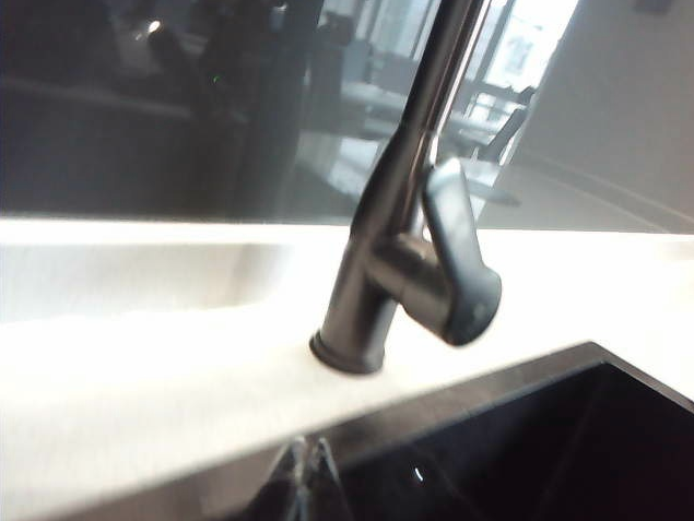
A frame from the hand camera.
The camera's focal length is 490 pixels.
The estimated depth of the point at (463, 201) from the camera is 193 millimeters.
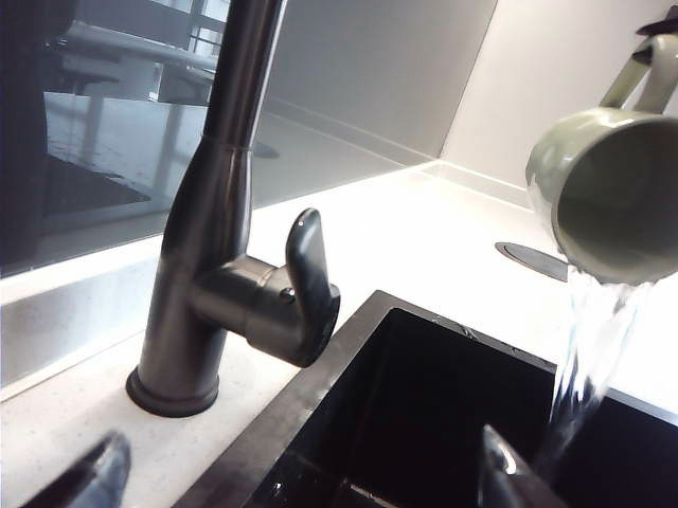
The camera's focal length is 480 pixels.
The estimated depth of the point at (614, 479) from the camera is 425 millimeters.
